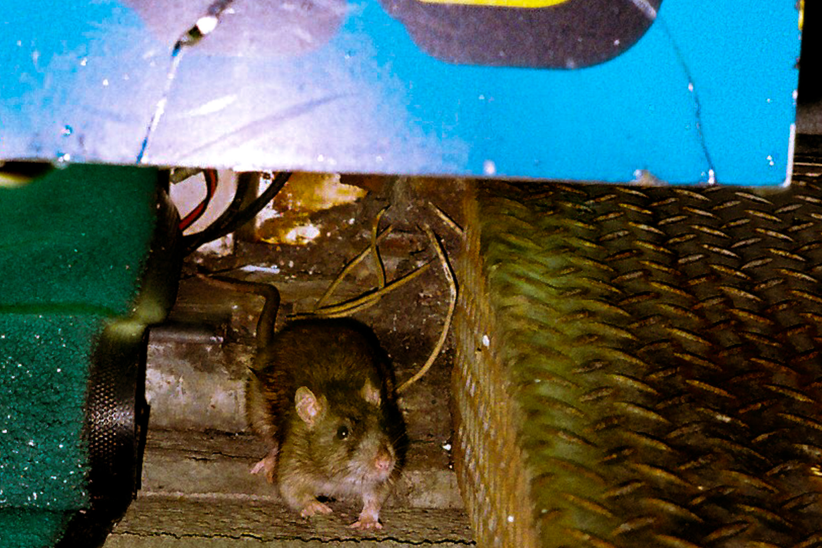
From this vantage point, how far off is the brown rat at (325, 412)? Reply in plain English.
I'd estimate 0.854 m.

From point (728, 31), how far is the brown rat at (325, 412)? Reply in plain English.
The distance is about 0.304 m.

Estimate depth: point (559, 215). Reply in plain English.
About 0.792 m.

Please verify whether the lens is less than 1.2 m from point (728, 31). Write 1 for yes and 0 for no.
1

Distance of point (70, 4) from camera < 1 m? Write 1 for yes and 0 for no.
1

Let me check the distance from point (70, 4) to point (369, 88). Reply in plain English.
Somewhere around 0.158 m.

